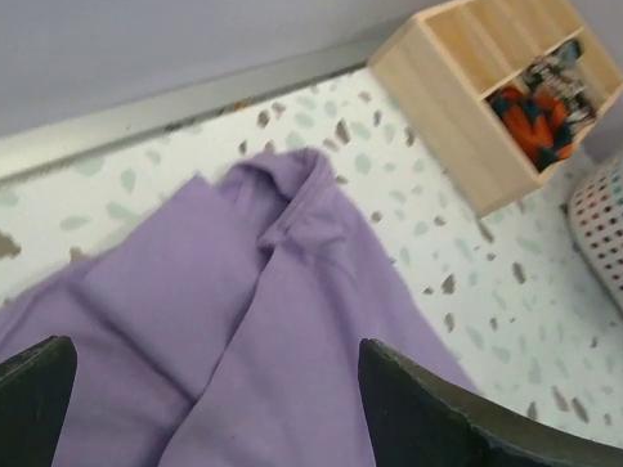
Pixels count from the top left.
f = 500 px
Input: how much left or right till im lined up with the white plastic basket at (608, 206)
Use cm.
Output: 32.9 centimeters to the right to line up with the white plastic basket at (608, 206).
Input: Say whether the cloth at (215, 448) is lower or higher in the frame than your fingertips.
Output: In the frame, the cloth at (215, 448) appears lower than the fingertips.
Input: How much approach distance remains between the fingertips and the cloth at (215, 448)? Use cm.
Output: 0.8 centimeters forward.
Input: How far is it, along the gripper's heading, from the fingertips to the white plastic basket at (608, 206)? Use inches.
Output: Approx. 9.6 inches.
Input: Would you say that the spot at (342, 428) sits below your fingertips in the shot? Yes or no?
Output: Yes.
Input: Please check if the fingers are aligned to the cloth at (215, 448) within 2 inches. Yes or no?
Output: No.
